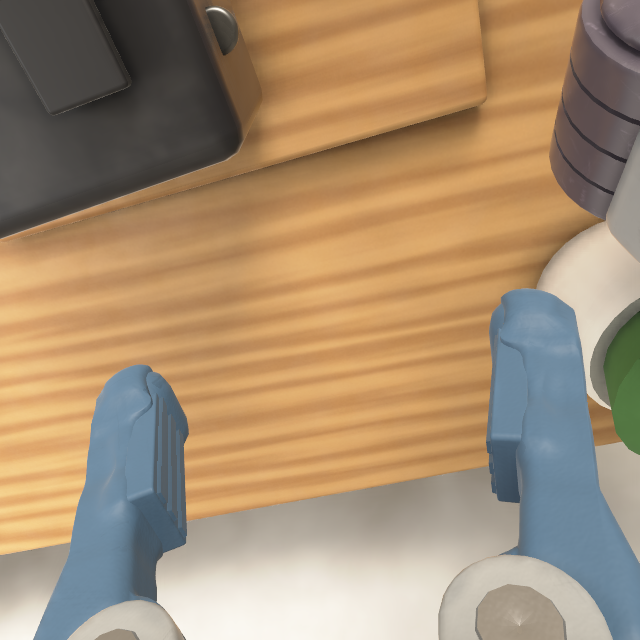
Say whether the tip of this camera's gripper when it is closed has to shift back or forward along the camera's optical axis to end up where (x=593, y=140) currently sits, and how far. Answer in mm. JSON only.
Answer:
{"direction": "forward", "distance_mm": 89}

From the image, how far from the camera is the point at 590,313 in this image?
50.6 centimetres

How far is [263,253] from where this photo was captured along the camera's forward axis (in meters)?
0.59

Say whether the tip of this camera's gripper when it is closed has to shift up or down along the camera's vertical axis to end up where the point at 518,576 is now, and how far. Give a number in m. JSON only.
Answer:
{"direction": "down", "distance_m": 0.020}

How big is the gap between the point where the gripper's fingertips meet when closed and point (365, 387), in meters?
0.57

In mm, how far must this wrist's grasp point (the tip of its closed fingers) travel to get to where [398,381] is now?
575

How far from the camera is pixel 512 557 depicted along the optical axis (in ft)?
0.21

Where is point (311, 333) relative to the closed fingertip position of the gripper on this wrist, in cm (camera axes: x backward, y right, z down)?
(-52.0, -1.2, 0.6)

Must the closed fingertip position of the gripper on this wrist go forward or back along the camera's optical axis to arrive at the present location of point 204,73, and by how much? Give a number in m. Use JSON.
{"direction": "forward", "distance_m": 0.179}

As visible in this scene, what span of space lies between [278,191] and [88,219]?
20.7 cm

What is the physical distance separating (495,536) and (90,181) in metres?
1.12

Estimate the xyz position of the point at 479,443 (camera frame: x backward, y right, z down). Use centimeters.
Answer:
(-74.5, 22.7, 17.6)

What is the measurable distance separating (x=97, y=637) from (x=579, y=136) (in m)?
0.23

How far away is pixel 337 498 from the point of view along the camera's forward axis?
133.5 centimetres

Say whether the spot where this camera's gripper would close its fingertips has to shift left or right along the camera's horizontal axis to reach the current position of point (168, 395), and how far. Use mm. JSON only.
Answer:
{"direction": "left", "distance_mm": 36}

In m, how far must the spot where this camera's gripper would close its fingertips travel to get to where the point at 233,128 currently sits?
0.24

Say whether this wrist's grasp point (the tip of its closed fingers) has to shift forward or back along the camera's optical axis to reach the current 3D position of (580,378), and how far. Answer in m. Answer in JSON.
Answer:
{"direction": "back", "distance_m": 0.033}

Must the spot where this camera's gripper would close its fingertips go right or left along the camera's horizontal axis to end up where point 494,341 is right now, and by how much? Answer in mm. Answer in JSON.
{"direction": "right", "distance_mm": 33}

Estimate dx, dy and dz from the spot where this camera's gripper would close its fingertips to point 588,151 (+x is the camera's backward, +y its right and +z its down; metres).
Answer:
(-0.095, 0.110, -0.081)

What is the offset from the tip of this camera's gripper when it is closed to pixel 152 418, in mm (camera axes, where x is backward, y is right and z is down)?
(14, -37, 10)
